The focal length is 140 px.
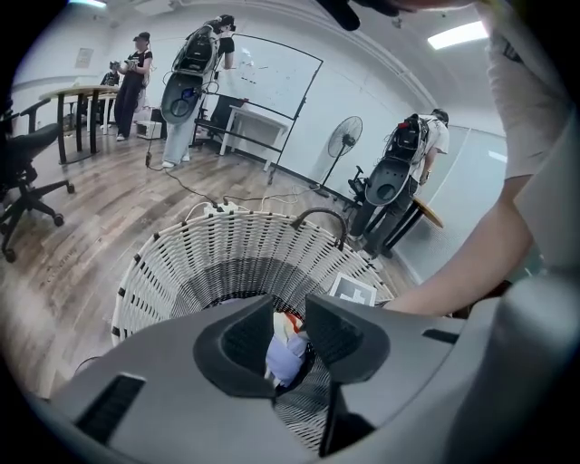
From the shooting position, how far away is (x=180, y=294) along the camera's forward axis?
0.213 m

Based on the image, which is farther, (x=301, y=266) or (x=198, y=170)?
(x=198, y=170)

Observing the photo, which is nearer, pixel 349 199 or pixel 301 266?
pixel 301 266

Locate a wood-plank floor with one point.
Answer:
[82,236]

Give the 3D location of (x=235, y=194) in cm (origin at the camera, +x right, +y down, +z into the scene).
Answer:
(-44.6, -29.1, 110.2)

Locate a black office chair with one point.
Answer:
(27, 172)

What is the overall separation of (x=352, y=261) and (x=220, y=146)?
9.266 ft

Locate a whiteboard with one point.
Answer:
[272, 76]

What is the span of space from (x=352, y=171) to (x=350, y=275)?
111.62 inches

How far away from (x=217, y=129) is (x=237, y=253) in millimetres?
1938

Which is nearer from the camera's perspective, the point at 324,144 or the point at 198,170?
the point at 198,170

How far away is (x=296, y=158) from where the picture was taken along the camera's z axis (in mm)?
2430

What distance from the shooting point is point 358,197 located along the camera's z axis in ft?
7.152

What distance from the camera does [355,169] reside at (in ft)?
8.196

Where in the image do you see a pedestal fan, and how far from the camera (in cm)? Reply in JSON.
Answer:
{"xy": [344, 139], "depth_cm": 192.0}

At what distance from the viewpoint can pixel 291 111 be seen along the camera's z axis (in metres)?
1.374

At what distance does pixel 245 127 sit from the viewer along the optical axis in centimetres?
204.3

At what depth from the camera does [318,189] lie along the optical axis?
8.099 ft

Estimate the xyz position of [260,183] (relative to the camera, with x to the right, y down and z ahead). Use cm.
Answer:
(-31.6, -52.6, 153.2)

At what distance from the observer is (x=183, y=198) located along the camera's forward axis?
2.578 feet

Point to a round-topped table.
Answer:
[77, 91]

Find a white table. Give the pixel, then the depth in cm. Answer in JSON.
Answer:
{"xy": [254, 117], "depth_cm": 159.6}

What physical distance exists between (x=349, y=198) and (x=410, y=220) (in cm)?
154.5
